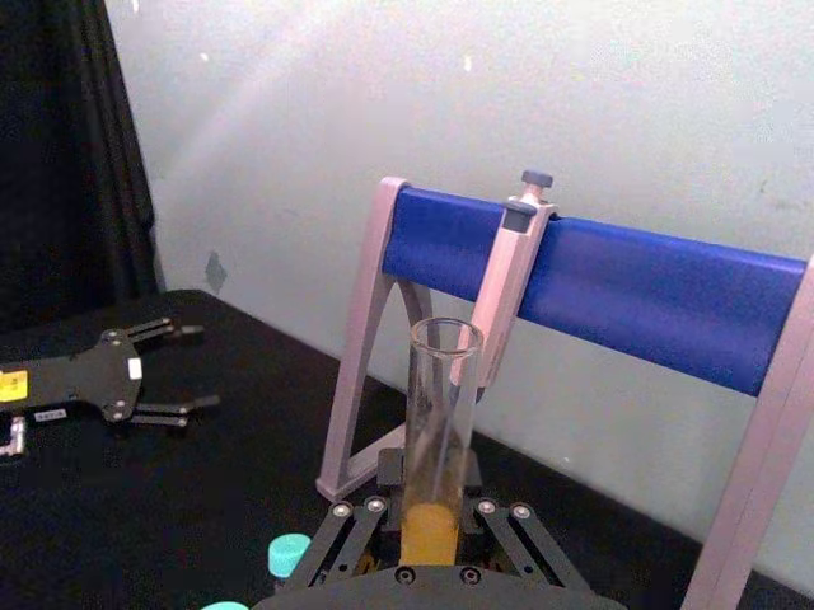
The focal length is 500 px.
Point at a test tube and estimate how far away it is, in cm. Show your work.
Pixel: (441, 333)
Edges: (406, 439), (470, 443)
Apparent size = √((470 - 406)² + (443 - 439)²) = 64 px
Real size ≈ 1.6 cm
Depth = focal length · real size / apparent size = 500 · 1.6 / 64 = 12.5 cm
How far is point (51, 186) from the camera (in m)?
0.838
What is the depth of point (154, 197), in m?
0.899
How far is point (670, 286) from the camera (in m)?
0.263
